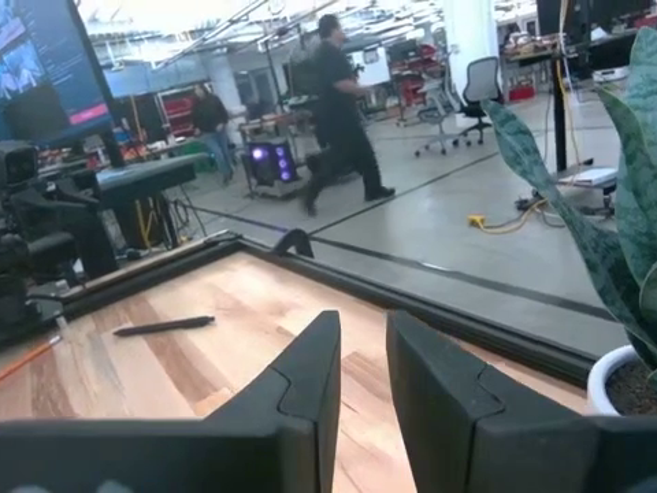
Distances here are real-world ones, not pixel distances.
| point (106, 51)–point (555, 273) distance | 179.0 inches |
| point (106, 51) depth estimate | 174.4 inches |
| distance to point (301, 197) minus distance to point (262, 325) | 166.5 inches |
| point (34, 118) vs point (396, 291) nearer | point (396, 291) |
